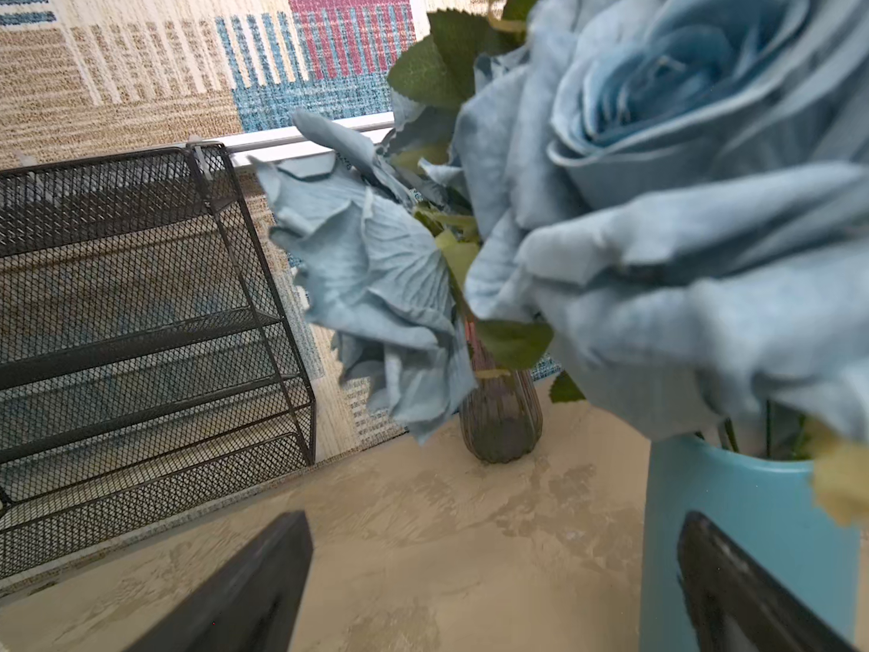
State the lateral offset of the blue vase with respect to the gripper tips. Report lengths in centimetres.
right: 9.3cm
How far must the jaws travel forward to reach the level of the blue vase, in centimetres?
approx. 3.5cm
